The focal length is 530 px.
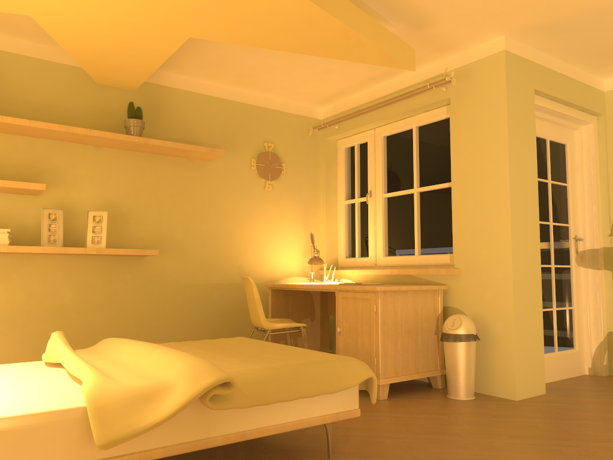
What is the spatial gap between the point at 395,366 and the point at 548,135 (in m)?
2.20

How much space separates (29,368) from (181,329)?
1.85 m

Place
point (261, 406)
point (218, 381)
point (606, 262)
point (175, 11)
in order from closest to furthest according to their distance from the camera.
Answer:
1. point (218, 381)
2. point (261, 406)
3. point (175, 11)
4. point (606, 262)

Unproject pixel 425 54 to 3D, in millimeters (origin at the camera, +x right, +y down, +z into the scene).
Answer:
(867, -1282, 3874)

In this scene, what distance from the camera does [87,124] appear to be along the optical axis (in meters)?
3.87

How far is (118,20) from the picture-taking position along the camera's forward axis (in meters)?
2.85

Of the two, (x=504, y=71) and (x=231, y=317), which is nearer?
(x=504, y=71)

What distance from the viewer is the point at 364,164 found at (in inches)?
191

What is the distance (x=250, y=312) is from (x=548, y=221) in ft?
7.89

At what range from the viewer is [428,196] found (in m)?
4.23

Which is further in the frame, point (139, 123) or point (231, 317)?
point (231, 317)

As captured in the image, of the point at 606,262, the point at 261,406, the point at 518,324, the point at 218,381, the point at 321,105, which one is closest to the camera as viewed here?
the point at 218,381

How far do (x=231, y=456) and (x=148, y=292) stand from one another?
6.51 ft

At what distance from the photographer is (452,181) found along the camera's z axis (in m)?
3.86

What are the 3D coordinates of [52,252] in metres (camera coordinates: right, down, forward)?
(-1.62, 0.14, 3.39)

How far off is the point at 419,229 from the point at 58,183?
2.73 metres

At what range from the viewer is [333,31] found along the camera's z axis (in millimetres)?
2972

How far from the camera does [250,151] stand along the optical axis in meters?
4.67

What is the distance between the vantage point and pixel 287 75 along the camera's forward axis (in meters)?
4.29

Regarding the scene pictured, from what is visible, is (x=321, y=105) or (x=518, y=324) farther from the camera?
(x=321, y=105)

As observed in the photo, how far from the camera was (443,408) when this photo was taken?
10.4 ft

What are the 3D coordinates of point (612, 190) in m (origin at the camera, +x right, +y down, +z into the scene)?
(2.47, -0.32, 4.30)

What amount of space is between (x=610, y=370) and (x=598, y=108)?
2095 mm
